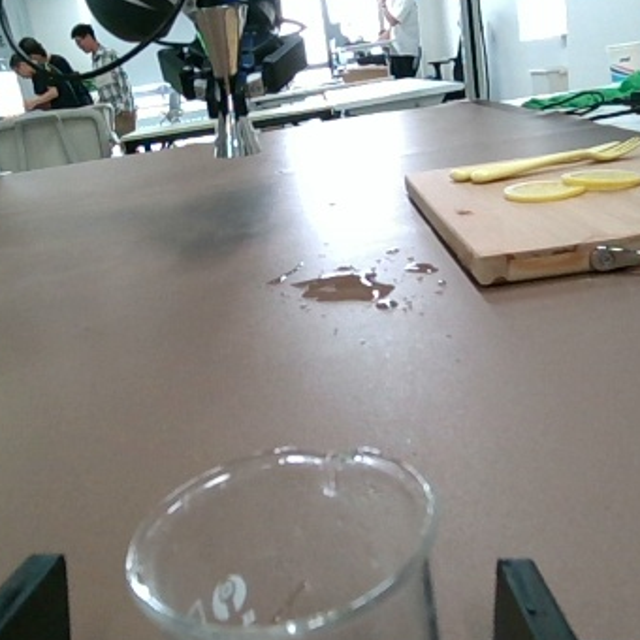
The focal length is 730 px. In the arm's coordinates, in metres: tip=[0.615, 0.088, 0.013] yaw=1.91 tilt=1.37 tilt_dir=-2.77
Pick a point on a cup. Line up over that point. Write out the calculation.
Cup: pixel (281, 571)
Where the gripper would land: (301, 625)
Gap right in the image ~ -0.005 m
Gap up in the image ~ 0.013 m
Image right, in the arm's axes = (cos(yaw), sin(yaw)) = (cos(1.91), sin(1.91)) = (-0.333, 0.943)
Image up, in the arm's axes = (-sin(yaw), cos(yaw)) = (-0.943, -0.333)
Move = gap right * image right + gap up * image up = -0.005 * (-0.333, 0.943) + 0.013 * (-0.943, -0.333) = (-0.011, -0.009) m
Target = tip + move = (0.615, 0.088) + (-0.011, -0.009) = (0.604, 0.079) m
Distance to move = sqrt((-0.011)**2 + (-0.009)**2) = 0.014 m
Lined up before the move (within 0.02 m)? 0.014 < 0.02, so yes
